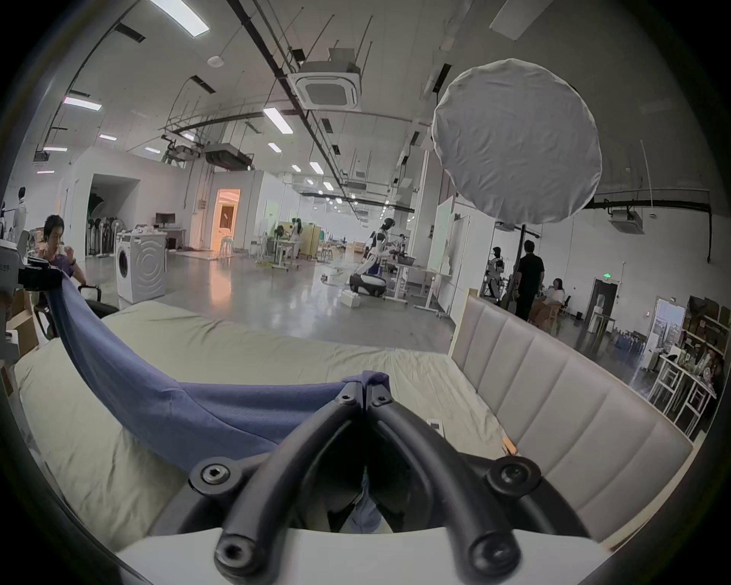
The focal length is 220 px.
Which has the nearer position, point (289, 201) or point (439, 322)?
point (439, 322)

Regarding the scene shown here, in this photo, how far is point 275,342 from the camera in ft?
3.060

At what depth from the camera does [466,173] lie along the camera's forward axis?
930 millimetres

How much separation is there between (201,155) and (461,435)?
8963 millimetres

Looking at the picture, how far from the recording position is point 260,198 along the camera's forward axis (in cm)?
620.9

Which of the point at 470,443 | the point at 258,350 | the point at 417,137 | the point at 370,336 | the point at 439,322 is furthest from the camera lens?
the point at 417,137

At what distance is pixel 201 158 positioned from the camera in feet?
16.434

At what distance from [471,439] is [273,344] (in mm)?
870

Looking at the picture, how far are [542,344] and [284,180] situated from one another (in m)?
8.498

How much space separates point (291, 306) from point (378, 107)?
5739 millimetres

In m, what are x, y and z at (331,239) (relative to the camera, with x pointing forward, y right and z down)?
(6.963, -1.122, -1.758)

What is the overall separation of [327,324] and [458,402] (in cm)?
197.9

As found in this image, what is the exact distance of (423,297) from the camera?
480.3 cm

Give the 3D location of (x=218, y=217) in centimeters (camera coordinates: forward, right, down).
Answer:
(615.9, -517.0, -263.9)

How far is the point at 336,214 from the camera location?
22.846ft

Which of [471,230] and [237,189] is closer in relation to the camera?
[471,230]

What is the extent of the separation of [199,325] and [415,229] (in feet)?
18.087

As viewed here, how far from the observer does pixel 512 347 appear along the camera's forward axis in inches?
24.44

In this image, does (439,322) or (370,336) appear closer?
(370,336)

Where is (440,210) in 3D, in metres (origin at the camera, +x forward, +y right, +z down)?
(4.188, 1.574, -1.740)

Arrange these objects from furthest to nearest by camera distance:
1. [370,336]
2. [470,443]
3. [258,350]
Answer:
1. [370,336]
2. [258,350]
3. [470,443]

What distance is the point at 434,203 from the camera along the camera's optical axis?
5.504 meters

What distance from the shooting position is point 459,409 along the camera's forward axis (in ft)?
2.146
